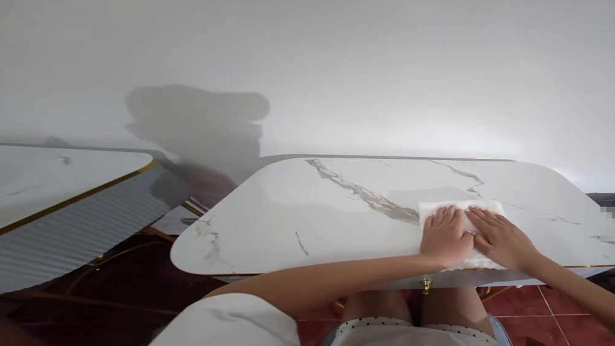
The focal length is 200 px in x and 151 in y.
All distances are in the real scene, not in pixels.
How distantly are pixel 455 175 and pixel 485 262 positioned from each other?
1.014ft

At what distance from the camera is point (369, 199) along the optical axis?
0.428 m

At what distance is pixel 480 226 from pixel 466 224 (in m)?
0.026

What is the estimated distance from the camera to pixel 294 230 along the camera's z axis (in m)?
0.402

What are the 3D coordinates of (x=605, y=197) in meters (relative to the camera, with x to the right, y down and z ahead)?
(1.234, 0.113, 0.366)

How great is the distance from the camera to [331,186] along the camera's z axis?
510 mm

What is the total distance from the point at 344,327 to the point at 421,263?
385mm

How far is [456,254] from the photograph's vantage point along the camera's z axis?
0.199m

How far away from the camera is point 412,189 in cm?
41.6

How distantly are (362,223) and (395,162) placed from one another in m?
0.289

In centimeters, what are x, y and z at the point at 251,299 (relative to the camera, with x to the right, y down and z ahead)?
(-5.0, 15.7, 22.2)

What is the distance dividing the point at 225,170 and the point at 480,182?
2.930 feet

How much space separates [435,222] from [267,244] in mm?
283

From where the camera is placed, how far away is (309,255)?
34.4cm

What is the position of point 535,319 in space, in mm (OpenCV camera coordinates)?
(966, 939, 474)

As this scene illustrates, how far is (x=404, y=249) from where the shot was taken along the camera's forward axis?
28.2 cm

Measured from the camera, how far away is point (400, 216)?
0.354 meters

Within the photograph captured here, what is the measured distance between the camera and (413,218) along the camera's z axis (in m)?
0.337
